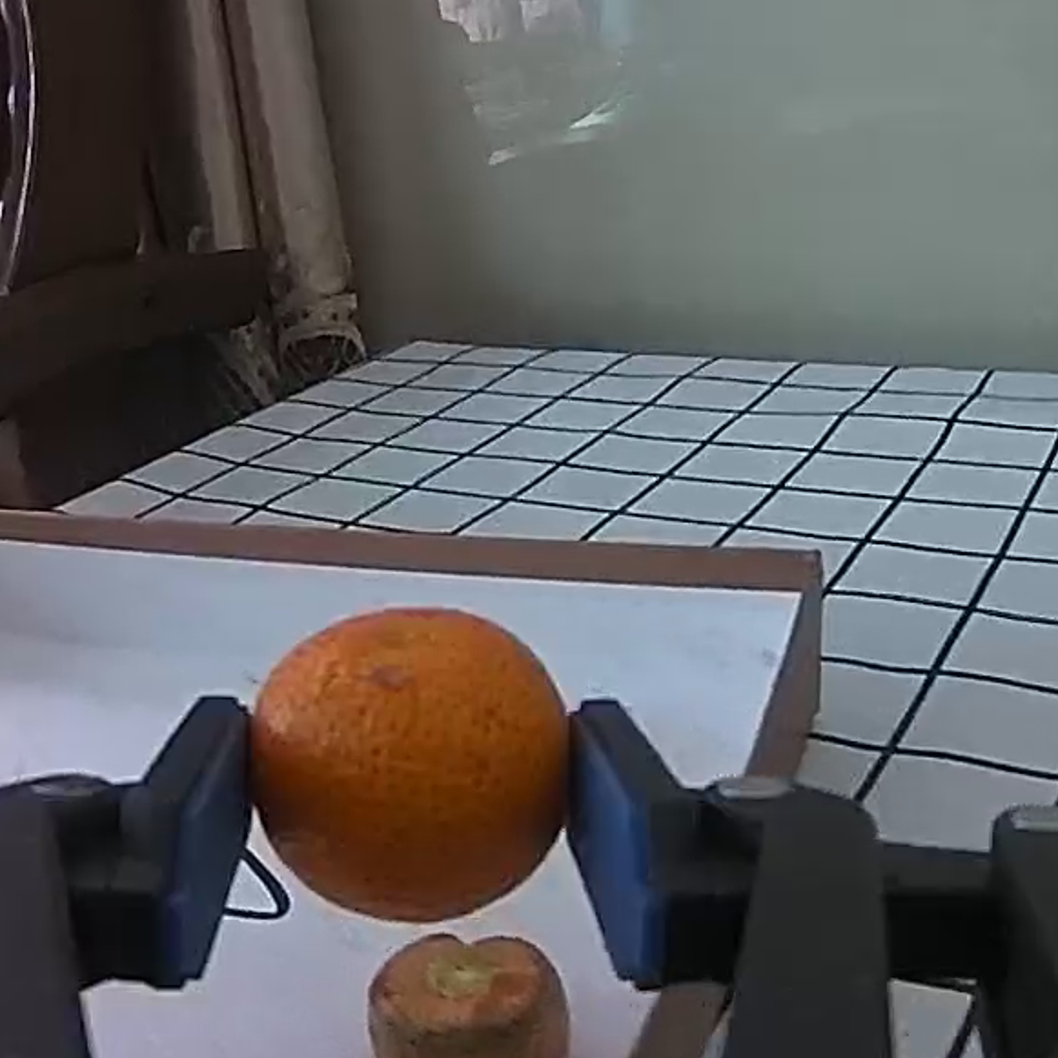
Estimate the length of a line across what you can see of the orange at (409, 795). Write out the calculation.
Physical size ≈ 3.0 cm
Edges: (409, 609), (409, 920)
Size in pixels = 920 − 609 = 311 px
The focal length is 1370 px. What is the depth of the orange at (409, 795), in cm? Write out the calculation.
Depth = focal length × physical size ÷ size in pixels = 1370 × 3.0 ÷ 311 = 13.2 cm
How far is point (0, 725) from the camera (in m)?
0.386
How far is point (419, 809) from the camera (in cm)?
12.0
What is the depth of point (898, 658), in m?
0.360
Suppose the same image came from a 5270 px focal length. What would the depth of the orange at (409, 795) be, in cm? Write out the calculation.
Depth = focal length × physical size ÷ size in pixels = 5270 × 3.0 ÷ 311 = 50.8 cm
